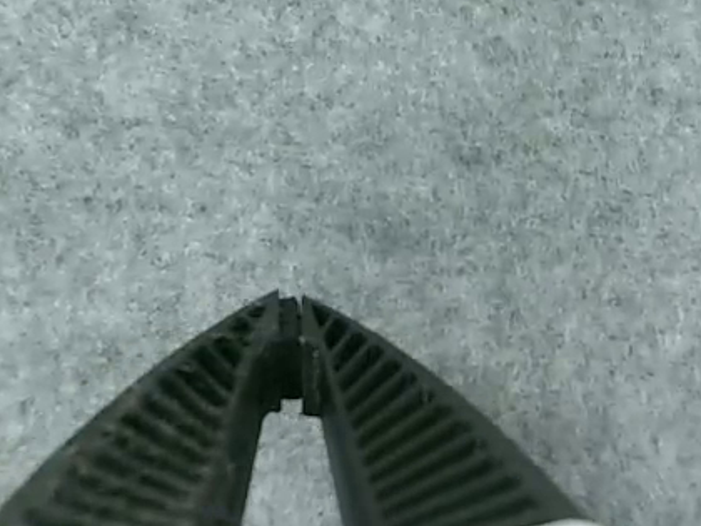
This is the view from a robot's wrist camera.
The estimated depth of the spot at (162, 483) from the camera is 91mm.
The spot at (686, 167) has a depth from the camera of 205mm.
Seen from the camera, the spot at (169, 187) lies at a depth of 176mm.
